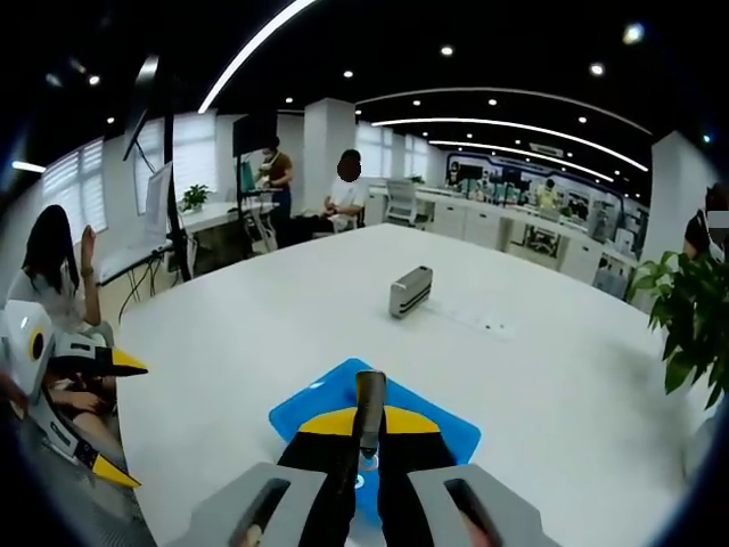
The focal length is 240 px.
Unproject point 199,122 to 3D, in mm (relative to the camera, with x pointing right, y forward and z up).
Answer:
(-2833, 2563, 2840)

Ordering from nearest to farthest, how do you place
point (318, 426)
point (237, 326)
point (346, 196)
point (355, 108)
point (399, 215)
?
point (318, 426)
point (237, 326)
point (346, 196)
point (399, 215)
point (355, 108)

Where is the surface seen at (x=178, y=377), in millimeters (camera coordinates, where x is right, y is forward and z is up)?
(-285, 263, -131)

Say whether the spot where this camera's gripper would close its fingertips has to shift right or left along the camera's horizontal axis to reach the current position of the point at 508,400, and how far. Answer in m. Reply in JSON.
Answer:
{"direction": "right", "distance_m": 0.185}

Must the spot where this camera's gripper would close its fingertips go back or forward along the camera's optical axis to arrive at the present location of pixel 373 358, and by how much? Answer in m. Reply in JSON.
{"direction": "forward", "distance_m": 0.217}

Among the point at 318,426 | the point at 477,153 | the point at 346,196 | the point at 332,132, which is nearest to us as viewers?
the point at 318,426

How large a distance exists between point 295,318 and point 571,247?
2.427 m

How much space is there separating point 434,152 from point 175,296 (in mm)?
6459

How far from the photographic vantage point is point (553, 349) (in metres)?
0.340

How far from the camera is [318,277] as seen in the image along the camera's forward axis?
0.579 metres

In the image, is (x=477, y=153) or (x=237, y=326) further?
(x=477, y=153)

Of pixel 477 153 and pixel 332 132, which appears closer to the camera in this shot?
pixel 332 132

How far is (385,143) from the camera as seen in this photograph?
4.814 m

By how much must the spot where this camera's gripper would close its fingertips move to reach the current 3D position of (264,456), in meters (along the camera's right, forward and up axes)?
(-0.112, 0.066, -0.112)

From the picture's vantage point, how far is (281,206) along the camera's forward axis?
227.1 cm

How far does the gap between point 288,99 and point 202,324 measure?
14.189 ft

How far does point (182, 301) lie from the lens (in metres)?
0.455

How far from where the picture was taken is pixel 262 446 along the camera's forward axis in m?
0.203

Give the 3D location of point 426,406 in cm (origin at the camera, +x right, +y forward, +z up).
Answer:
(5.7, 21.1, -11.2)

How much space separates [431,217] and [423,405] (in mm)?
2771

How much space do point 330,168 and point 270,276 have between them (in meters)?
3.451

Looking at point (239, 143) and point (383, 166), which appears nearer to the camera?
point (239, 143)

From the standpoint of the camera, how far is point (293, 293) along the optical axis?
1.669ft

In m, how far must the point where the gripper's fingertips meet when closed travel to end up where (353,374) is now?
0.145

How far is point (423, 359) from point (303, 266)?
43.3cm

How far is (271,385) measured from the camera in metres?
0.282

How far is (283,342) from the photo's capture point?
0.363 metres
